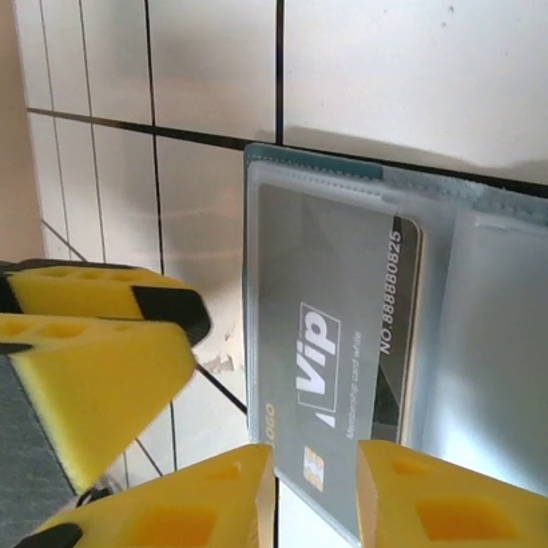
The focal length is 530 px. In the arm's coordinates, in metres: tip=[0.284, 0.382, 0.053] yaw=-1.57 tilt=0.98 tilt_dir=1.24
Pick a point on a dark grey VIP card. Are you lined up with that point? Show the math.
Dark grey VIP card: pixel (333, 285)
Spot straight below the gripper: (427, 423)
Gap right in the picture ≈ -0.028 m
Gap up in the picture ≈ 0.025 m
Picture right, in the arm's axes = (cos(yaw), sin(yaw)) = (cos(-1.57), sin(-1.57)) = (0.001, -1.000)
Picture up, in the arm's axes = (-sin(yaw), cos(yaw)) = (1.000, 0.001)
Move = gap right × picture right + gap up × picture up = -0.028 × (0.001, -1.000) + 0.025 × (1.000, 0.001) = (0.025, 0.028) m
New position = tip + move = (0.284, 0.382) + (0.025, 0.028) = (0.309, 0.410) m
Distance to move = √(0.025² + 0.028²) = 0.038 m
Lined up (within 0.02 m)? 0.038 ≥ 0.02, so no
